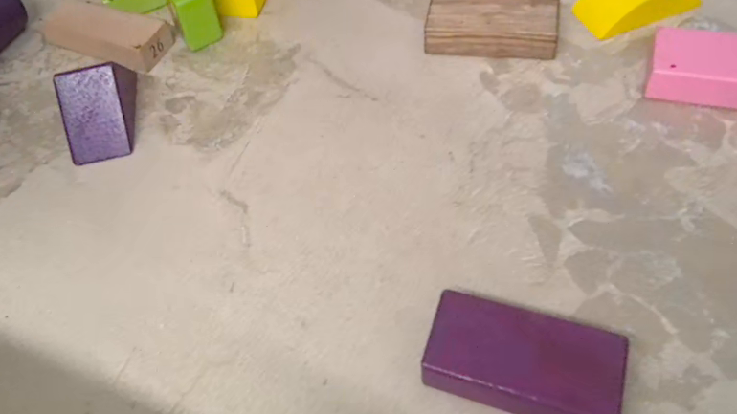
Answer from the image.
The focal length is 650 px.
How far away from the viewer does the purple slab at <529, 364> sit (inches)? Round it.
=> 8
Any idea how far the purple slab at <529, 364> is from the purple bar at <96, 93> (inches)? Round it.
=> 9
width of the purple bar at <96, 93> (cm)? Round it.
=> 3
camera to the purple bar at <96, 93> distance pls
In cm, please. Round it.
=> 30
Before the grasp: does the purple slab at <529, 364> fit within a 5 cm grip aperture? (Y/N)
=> Y
